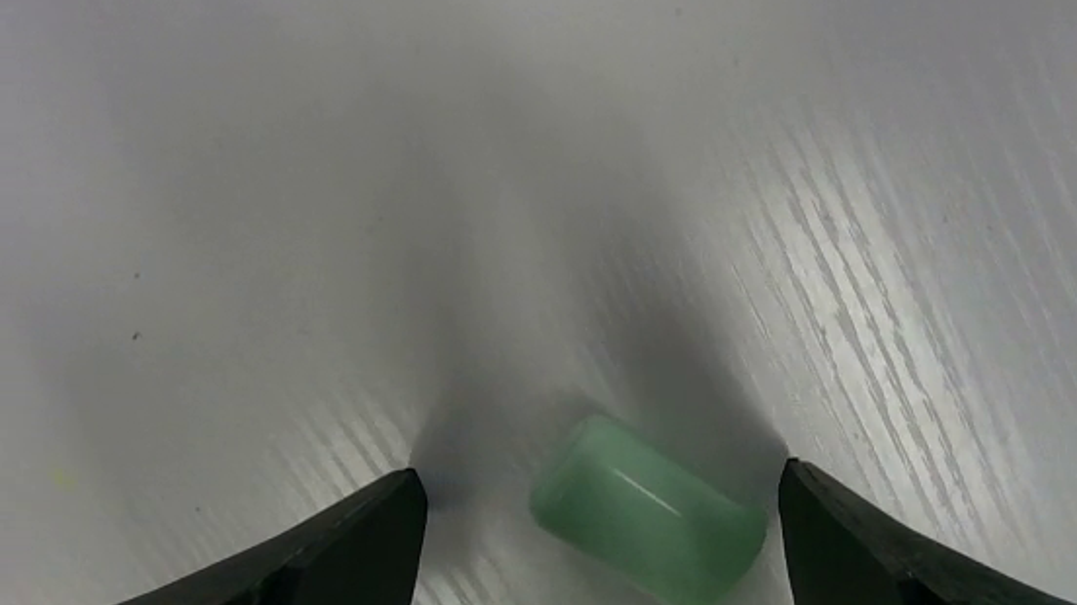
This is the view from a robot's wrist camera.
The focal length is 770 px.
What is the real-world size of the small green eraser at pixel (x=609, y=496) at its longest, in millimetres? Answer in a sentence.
The physical length of the small green eraser at pixel (x=609, y=496) comes to roughly 41mm.
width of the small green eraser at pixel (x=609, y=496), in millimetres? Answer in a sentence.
The true width of the small green eraser at pixel (x=609, y=496) is 22mm.
